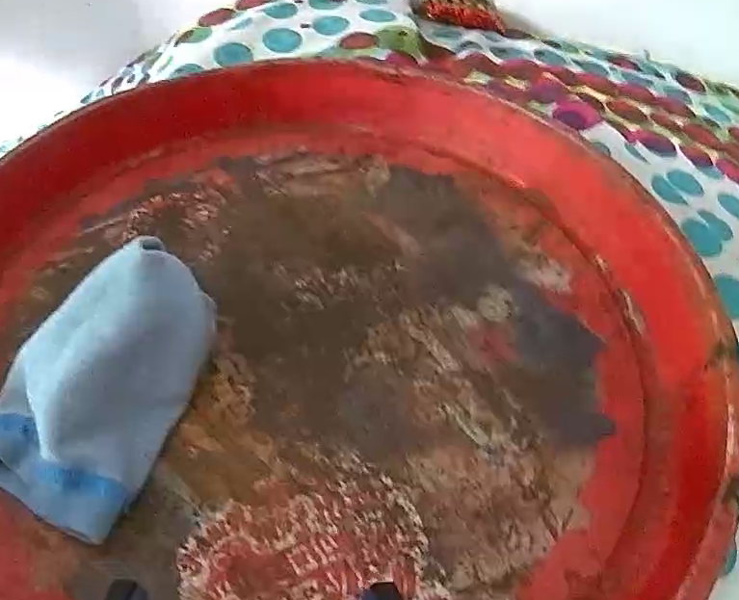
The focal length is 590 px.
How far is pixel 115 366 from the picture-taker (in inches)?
6.82

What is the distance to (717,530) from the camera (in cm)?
13.5

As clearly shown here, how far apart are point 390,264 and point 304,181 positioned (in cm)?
6.9

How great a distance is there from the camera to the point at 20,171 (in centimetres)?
24.9

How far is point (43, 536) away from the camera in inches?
6.25

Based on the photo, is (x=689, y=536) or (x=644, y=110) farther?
(x=644, y=110)

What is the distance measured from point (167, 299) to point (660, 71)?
0.440m

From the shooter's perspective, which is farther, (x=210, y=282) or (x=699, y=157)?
(x=699, y=157)

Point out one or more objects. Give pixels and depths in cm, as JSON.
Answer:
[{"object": "red tray", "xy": [716, 370], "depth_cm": 17.9}, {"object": "blue cloth", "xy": [97, 399], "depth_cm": 16.8}]

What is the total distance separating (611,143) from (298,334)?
0.727 feet

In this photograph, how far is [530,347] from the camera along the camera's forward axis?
0.222 meters

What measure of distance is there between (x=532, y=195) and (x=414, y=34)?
0.166 meters

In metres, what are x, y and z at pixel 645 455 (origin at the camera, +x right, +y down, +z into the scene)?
(0.101, 0.049, 0.192)

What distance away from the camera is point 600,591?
0.158 meters

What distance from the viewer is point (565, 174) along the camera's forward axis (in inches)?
10.49

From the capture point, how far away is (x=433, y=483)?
0.182m

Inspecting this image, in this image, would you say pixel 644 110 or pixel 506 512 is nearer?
pixel 506 512

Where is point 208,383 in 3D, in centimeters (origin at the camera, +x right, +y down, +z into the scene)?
(-5.7, 2.9, 20.4)
